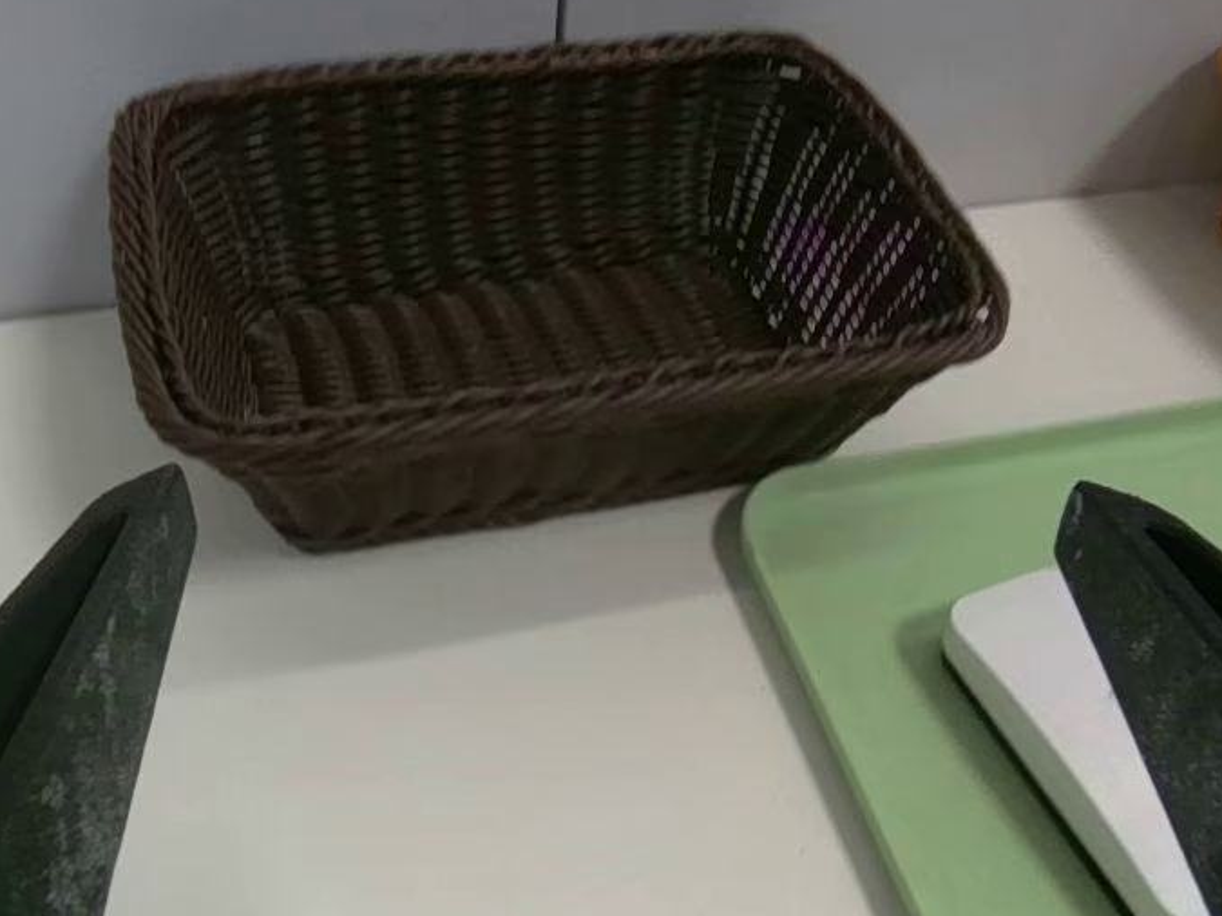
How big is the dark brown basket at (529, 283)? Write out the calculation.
Physical size ≈ 29.7 cm
Edge pixels: (123, 336), (958, 214)
Apparent size = √((958 − 123)² + (336 − 214)²) = 844 px
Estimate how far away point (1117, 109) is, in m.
0.590
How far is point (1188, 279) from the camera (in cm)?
57.9
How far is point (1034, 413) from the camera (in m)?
0.513
